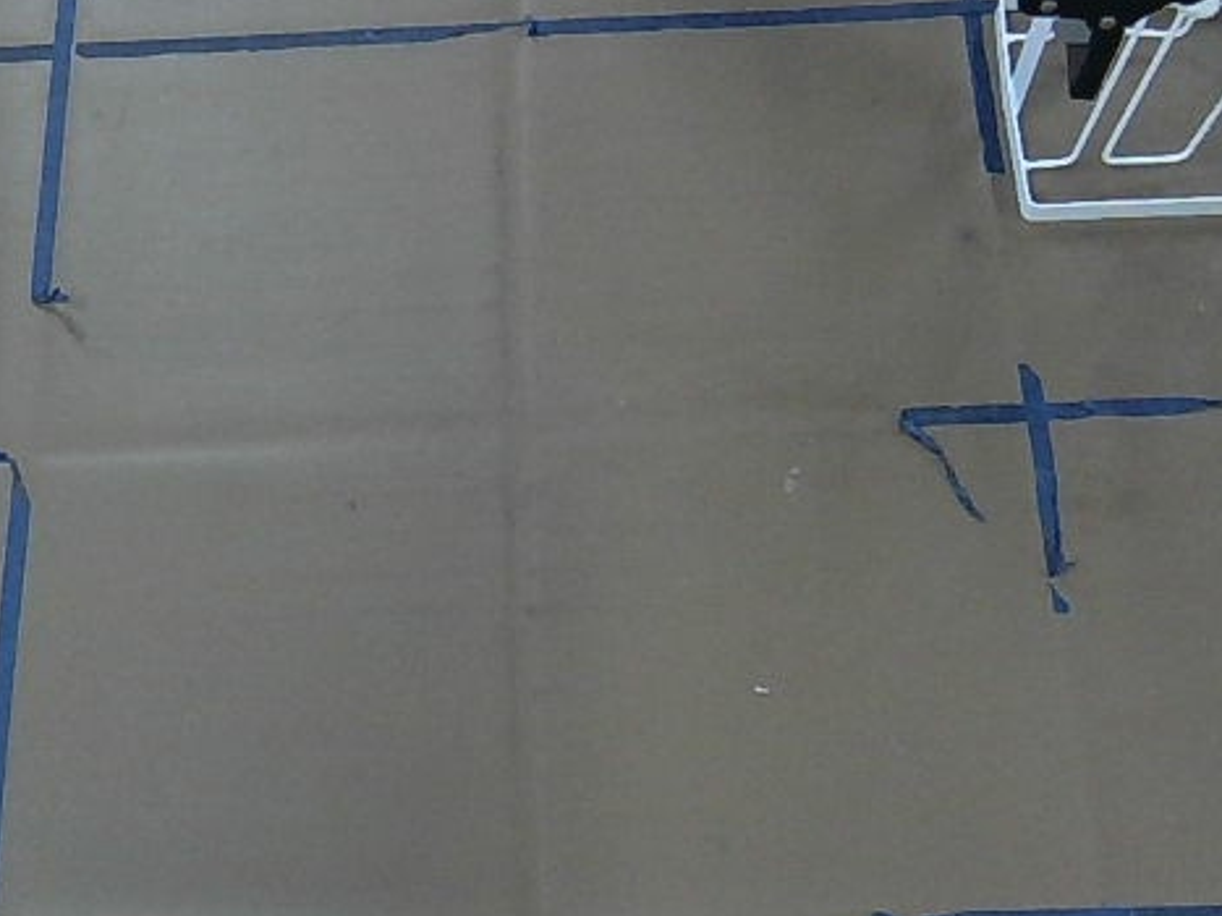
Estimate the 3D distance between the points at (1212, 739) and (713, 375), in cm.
28.0
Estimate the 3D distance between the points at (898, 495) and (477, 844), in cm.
25.7
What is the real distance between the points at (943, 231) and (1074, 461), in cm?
13.6
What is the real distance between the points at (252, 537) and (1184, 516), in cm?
43.7
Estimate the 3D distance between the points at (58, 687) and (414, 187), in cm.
31.1
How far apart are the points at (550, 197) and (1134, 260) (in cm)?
29.2
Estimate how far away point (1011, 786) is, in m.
0.800
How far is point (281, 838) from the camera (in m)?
0.809
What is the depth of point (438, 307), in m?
0.914
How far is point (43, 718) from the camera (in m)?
0.839
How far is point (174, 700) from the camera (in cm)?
84.0
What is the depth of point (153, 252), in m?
0.942
